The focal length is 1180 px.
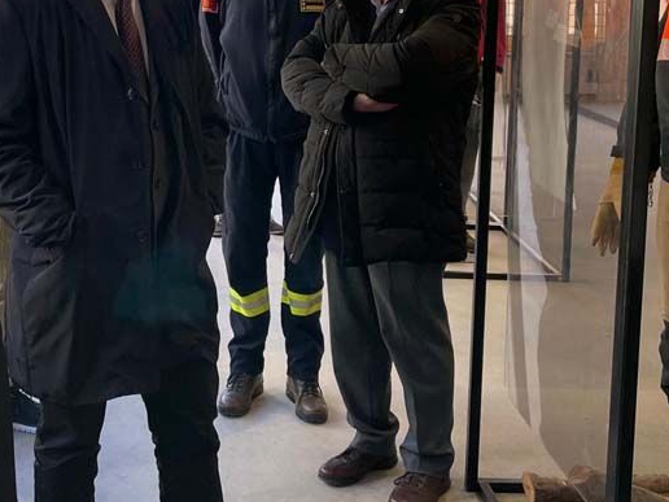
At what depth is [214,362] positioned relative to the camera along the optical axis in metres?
2.44

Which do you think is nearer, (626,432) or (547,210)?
(626,432)

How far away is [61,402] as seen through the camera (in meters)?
2.28

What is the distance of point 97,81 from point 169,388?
2.13 ft

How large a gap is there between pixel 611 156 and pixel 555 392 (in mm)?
574

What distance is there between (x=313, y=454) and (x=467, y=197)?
319 centimetres

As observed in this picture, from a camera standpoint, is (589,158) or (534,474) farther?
(534,474)

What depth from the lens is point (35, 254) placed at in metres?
2.22

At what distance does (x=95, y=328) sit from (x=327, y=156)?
100 centimetres

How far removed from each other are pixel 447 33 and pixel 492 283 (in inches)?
104

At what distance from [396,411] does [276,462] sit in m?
0.60

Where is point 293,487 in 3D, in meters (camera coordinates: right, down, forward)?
(-0.11, 0.64, 3.24)

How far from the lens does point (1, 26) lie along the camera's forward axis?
2170 millimetres

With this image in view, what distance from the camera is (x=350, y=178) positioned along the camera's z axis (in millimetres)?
2993

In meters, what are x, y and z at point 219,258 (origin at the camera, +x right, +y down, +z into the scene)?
(-0.57, 0.04, 5.80)

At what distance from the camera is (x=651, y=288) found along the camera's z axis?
3490mm

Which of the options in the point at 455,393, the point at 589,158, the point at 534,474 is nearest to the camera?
the point at 589,158

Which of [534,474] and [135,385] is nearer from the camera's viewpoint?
[135,385]

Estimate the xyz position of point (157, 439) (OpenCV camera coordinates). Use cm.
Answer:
(-37, 39, 244)

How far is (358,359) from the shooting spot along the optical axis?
10.7 feet

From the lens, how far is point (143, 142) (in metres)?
2.22

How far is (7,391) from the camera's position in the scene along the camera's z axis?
6.24 ft

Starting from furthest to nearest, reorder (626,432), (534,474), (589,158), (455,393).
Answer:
(455,393) → (534,474) → (589,158) → (626,432)
